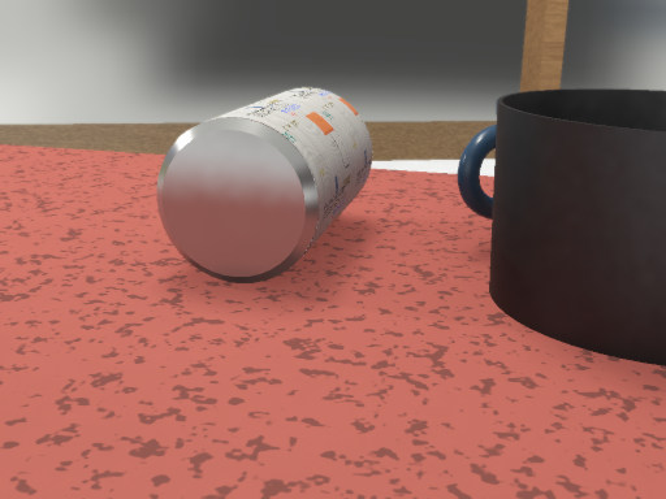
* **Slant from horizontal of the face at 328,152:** 62°
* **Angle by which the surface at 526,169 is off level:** 88°
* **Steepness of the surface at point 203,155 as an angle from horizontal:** 90°
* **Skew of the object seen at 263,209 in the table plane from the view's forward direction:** 13°
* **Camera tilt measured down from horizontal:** 17°
